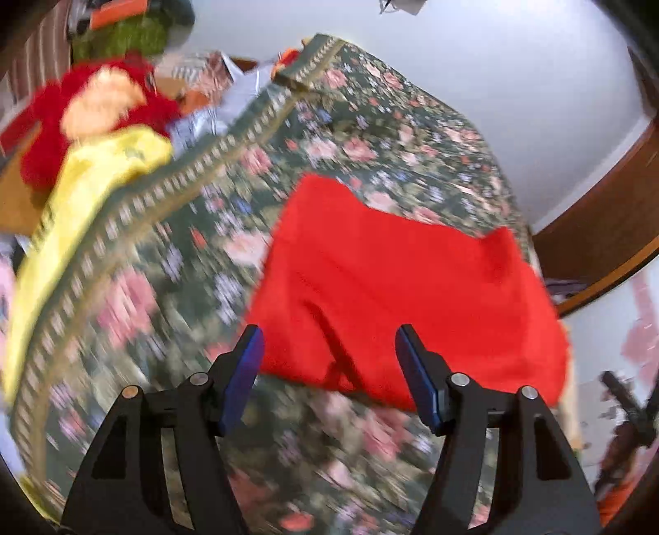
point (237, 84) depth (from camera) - 33.5 cm.
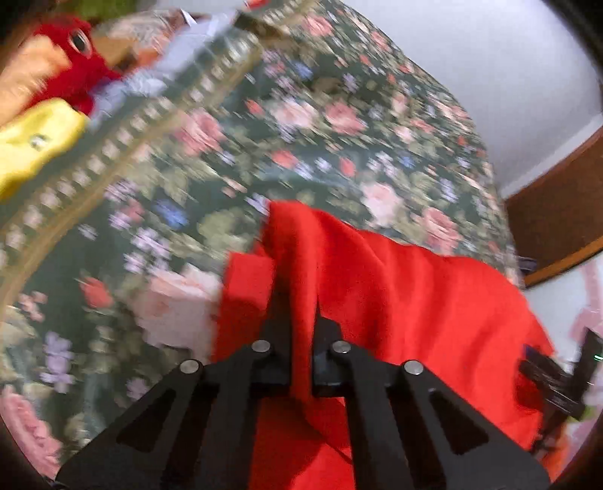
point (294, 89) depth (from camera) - 24.4 cm.
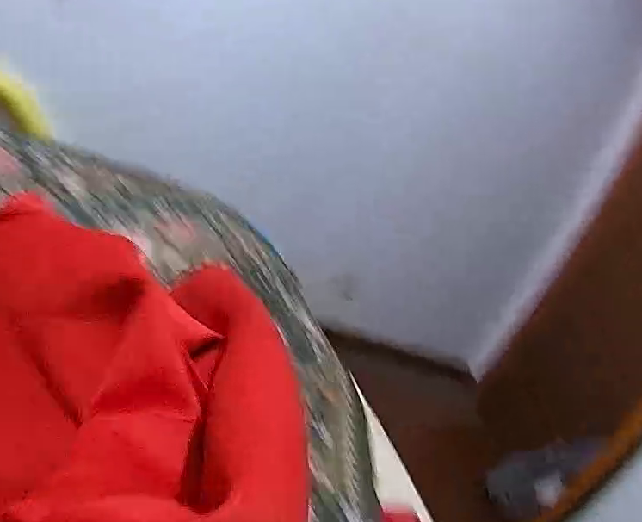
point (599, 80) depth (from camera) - 183.7 cm.
